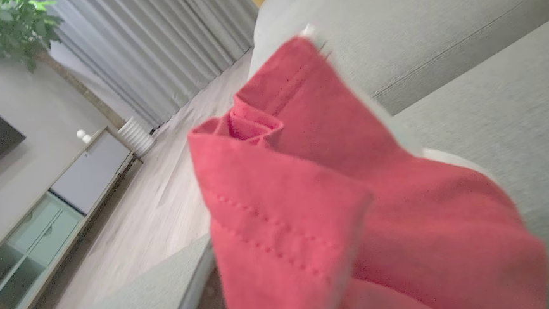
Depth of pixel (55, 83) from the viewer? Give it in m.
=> 3.002m.
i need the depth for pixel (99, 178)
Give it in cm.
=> 241.7cm.
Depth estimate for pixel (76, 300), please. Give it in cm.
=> 158.2cm.
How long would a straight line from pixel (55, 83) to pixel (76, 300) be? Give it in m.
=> 2.366m.
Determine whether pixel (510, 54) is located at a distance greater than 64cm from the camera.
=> No.
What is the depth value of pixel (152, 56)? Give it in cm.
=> 351.1cm.
